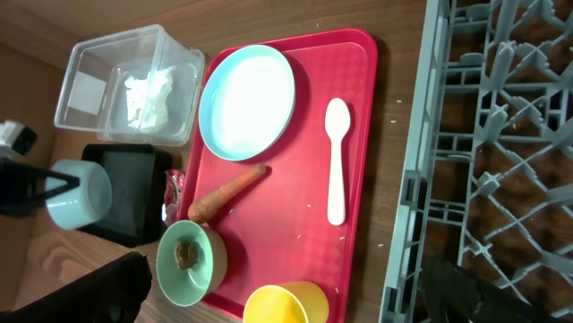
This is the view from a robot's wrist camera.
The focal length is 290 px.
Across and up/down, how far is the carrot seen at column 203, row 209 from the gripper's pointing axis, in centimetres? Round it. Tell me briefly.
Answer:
It's 12 centimetres to the left and 17 centimetres down.
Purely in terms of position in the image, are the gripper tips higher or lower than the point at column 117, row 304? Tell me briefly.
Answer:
In the image, the gripper tips appear higher than the point at column 117, row 304.
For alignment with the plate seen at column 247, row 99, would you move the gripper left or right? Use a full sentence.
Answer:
The lateral correction needed for the plate seen at column 247, row 99 is to the left.
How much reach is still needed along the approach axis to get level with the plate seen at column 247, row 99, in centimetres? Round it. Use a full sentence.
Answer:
In the gripper's forward direction, the gap from the tips to the plate seen at column 247, row 99 measures 39 centimetres.
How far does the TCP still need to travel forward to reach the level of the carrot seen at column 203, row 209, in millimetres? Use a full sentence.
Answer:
The forward distance from the fingertips along the approach axis to the carrot seen at column 203, row 209 is 290 millimetres.
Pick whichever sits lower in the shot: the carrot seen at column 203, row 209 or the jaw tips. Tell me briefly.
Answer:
In the shot, the jaw tips appear lower than the carrot seen at column 203, row 209.
